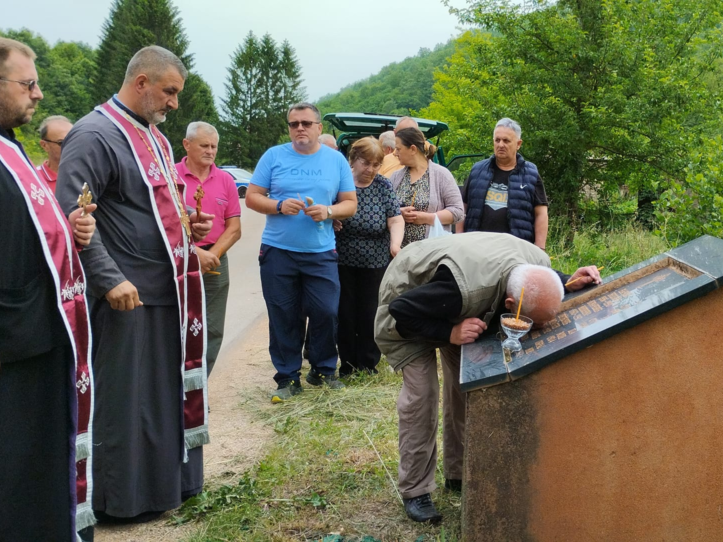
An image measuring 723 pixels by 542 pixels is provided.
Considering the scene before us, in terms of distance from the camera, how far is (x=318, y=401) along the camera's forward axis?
574 centimetres

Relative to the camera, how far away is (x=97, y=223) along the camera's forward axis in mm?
3686

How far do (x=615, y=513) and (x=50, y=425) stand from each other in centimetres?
230

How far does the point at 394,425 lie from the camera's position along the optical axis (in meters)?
5.13

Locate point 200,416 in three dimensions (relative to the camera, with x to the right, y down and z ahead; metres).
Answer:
(-0.86, 0.77, 4.11)

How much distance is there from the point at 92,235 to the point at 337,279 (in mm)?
2694

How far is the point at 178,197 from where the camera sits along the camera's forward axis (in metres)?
3.95

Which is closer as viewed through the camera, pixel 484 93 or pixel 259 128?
pixel 484 93

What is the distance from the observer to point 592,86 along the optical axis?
12488 millimetres

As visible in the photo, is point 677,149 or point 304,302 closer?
point 304,302

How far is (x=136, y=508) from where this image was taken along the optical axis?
381 cm

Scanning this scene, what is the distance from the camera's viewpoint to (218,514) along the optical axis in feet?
12.9

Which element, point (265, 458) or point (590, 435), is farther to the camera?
point (265, 458)

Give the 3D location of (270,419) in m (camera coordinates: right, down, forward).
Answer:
(-0.64, 1.05, 5.43)

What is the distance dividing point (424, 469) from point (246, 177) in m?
30.1

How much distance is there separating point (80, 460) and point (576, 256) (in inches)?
318

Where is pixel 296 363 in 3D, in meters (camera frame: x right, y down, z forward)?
(-0.50, 0.71, 5.89)

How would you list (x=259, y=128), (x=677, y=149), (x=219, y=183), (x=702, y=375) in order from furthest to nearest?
(x=259, y=128) → (x=677, y=149) → (x=219, y=183) → (x=702, y=375)

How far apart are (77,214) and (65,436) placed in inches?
36.8

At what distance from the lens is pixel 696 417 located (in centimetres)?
302

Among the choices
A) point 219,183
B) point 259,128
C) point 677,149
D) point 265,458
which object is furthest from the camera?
point 259,128

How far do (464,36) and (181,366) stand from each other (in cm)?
1511

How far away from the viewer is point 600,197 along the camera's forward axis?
536 inches
